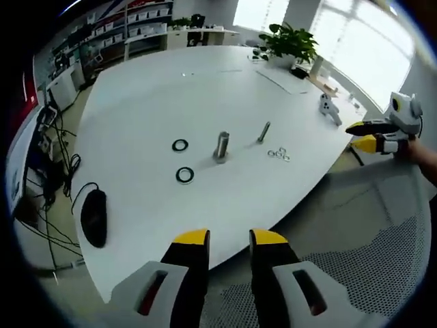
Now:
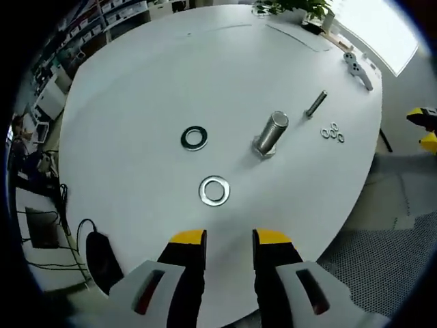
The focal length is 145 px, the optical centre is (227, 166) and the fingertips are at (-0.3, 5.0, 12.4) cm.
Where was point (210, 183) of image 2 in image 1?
[183, 171]
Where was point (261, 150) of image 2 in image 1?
[217, 157]
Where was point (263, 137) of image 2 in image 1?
[218, 148]
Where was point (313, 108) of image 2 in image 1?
[263, 135]
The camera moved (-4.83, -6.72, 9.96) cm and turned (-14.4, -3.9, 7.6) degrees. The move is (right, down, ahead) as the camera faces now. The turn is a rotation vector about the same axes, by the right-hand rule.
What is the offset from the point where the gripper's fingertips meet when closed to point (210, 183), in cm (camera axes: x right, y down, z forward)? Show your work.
In image 1: (183, 171)
Lens distortion: small
With the camera's turn undone = (183, 171) rotated by (14.4, 3.9, -7.6) degrees = (192, 140)
Parallax in y = 140 - 183 = -43 px
Pixels from centre = 140 - 166 = -26 px
Depth = (focal length · move down - pixels from centre · move ahead) / parallax = (145 · (-6.72) - (-26) · 9.96) / (-43) = (-974.4 - (-258.96)) / (-43) = -715.44 / (-43) = 16.6 cm
Right of the camera = (x - centre x) · depth / focal length = (210 - 227) · 16.6 / 145 = -1.9 cm
Down from the camera = (y - centre y) · depth / focal length = (183 - 166) · 16.6 / 145 = 1.9 cm
From the fingertips = (right, down, depth) - fingertips = (-1.9, 1.9, 16.6) - (-0.3, 5.0, 12.4) = (-1.6, -3.1, 4.2) cm
Between the fingers? no
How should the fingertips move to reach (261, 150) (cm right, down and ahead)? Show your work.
In image 1: (217, 157)
Lens distortion: small
With the camera's turn undone = (217, 157) rotated by (14.4, 3.9, -7.6) degrees = (223, 120)
Parallax in x = 223 - 261 = -38 px
Pixels from centre = 223 - 227 = -4 px
Depth = (focal length · move right - pixels from centre · move ahead) / parallax = (145 · (-4.83) - (-4) · 9.96) / (-38) = (-700.35 - (-39.84)) / (-38) = -660.51 / (-38) = 17.4 cm
Right of the camera = (x - centre x) · depth / focal length = (261 - 227) · 17.4 / 145 = 4.1 cm
Down from the camera = (y - centre y) · depth / focal length = (150 - 166) · 17.4 / 145 = -1.9 cm
From the fingertips = (right, down, depth) - fingertips = (4.1, -1.9, 17.4) - (-0.3, 5.0, 12.4) = (4.4, -6.9, 5.0) cm
Between the fingers? no
